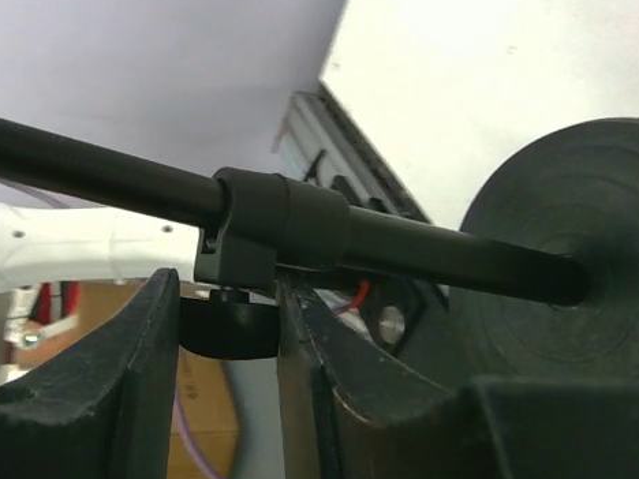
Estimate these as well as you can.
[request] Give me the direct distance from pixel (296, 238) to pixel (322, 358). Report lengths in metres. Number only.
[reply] 0.057
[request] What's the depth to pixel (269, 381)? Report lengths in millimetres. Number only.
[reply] 737
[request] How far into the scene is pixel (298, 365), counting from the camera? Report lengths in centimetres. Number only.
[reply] 9.1
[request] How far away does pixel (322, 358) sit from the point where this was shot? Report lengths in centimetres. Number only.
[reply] 9.0
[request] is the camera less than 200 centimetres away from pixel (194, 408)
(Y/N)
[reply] Y
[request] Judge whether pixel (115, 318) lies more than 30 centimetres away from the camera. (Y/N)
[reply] N
